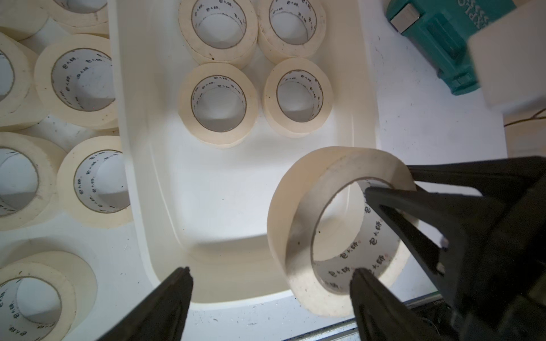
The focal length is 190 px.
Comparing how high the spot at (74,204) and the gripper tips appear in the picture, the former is higher.
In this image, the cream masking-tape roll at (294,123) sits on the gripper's right.
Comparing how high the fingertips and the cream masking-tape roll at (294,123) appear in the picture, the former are lower.
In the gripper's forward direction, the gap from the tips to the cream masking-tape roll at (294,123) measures 24.0 cm.
